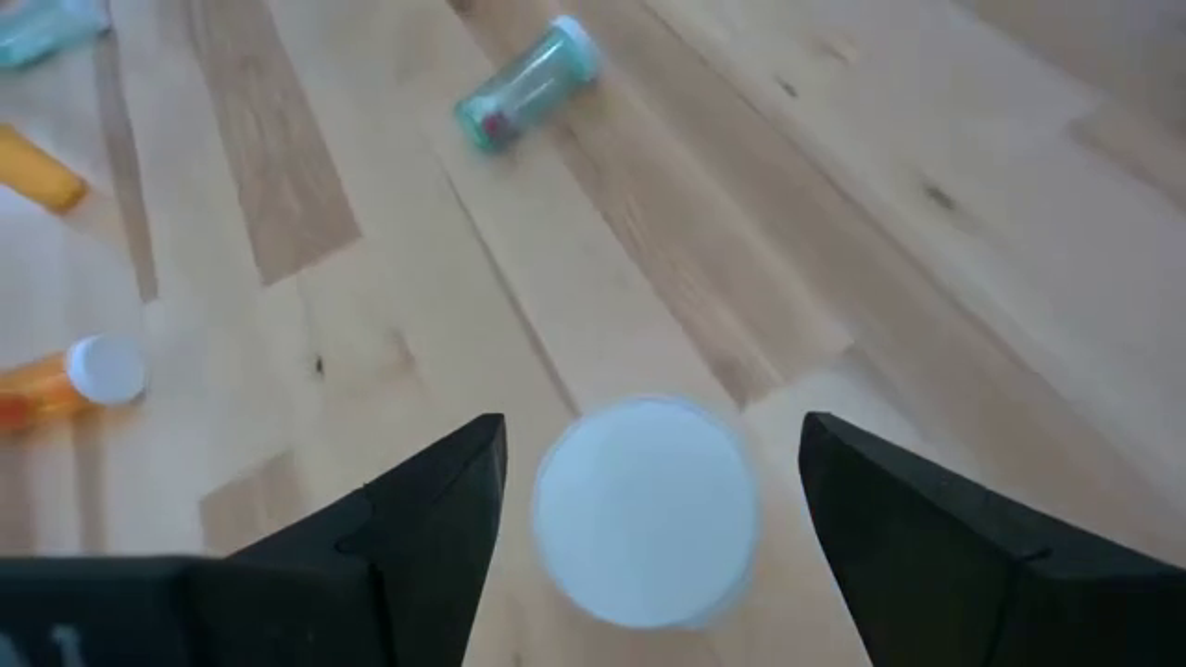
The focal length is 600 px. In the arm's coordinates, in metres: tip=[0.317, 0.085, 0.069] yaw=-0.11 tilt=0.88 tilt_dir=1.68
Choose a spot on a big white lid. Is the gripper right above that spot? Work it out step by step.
Big white lid: at (645, 510)
Spot straight below the gripper: (673, 463)
Offset right in the image ≈ -0.006 m
Offset up in the image ≈ -0.010 m
Image right, in the arm's axes = (cos(yaw), sin(yaw)) = (cos(-0.11), sin(-0.11)) = (0.994, -0.110)
Image up, in the arm's axes = (-sin(yaw), cos(yaw)) = (0.110, 0.994)
Move = offset right × image right + offset up × image up = -0.006 × (0.994, -0.110) + (-0.010) × (0.110, 0.994) = (-0.007, -0.009) m
Goal = tip + move = (0.317, 0.085) + (-0.007, -0.009) = (0.310, 0.076) m
Distance to move = √((-0.007)² + (-0.009)²) = 0.011 m
Lined up (within 0.02 m)? 0.011 < 0.02, so yes
